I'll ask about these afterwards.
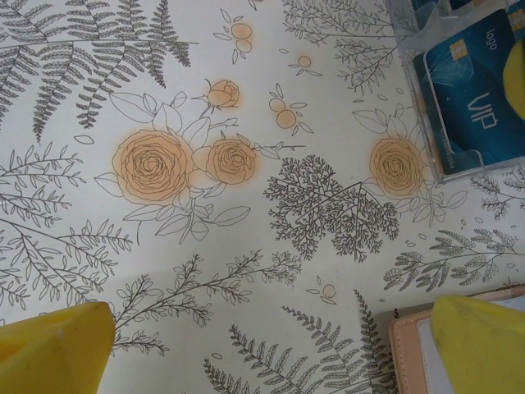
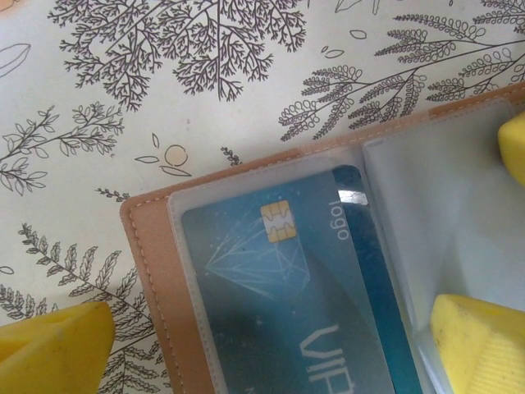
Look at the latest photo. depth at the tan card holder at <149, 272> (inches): 4.0
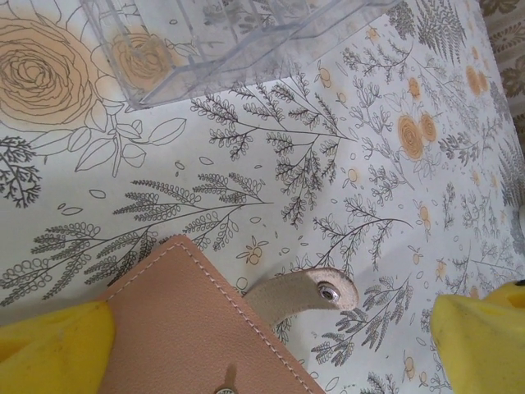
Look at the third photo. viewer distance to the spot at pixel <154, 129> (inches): 5.2
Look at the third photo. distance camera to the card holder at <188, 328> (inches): 4.1
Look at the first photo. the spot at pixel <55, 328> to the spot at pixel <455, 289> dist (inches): 8.3
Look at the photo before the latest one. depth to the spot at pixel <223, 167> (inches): 4.1
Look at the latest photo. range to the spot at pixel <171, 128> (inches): 5.4
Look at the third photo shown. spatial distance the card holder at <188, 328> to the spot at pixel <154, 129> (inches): 3.1
